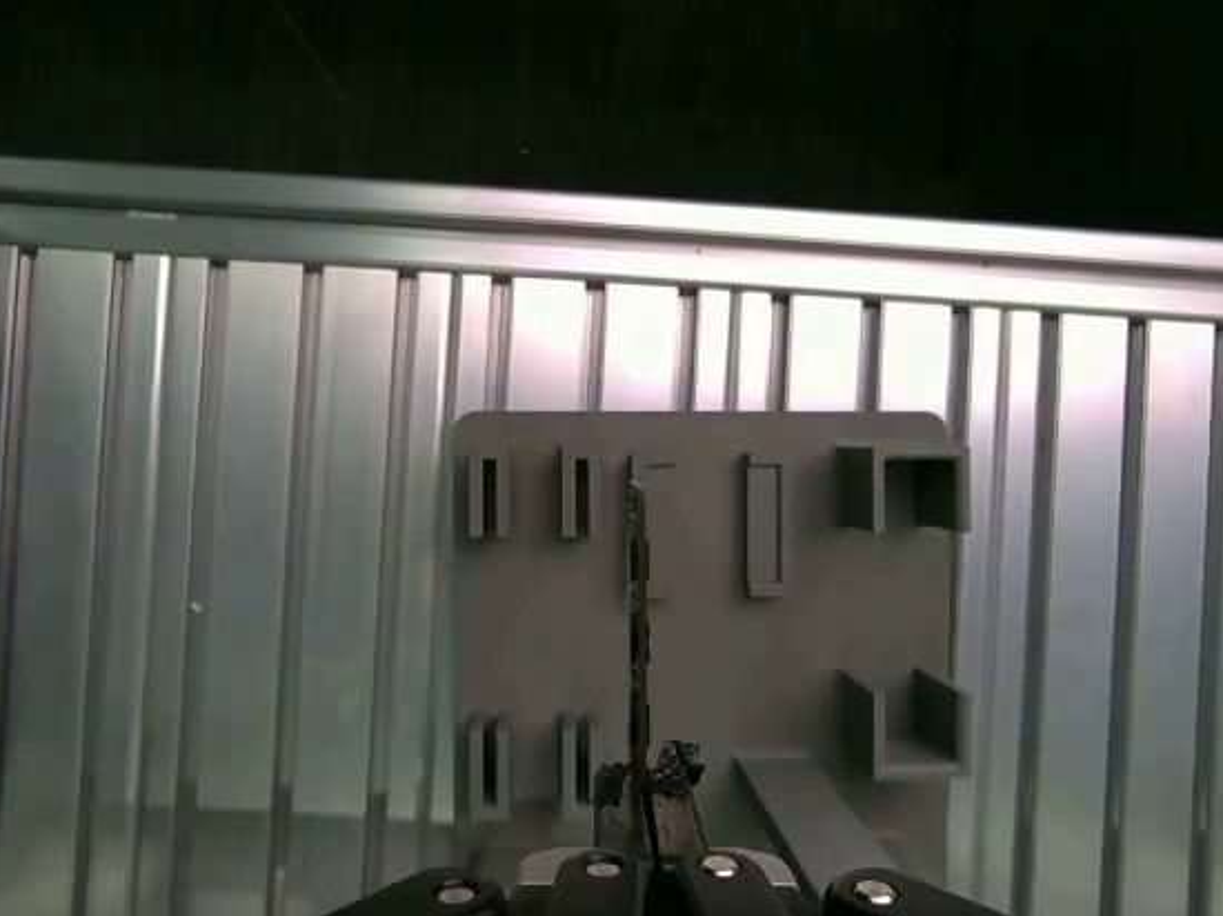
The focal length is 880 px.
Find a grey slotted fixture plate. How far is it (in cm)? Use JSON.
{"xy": [801, 530], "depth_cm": 36.9}
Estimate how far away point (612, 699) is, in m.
0.364
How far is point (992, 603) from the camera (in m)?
0.378
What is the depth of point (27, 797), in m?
0.361
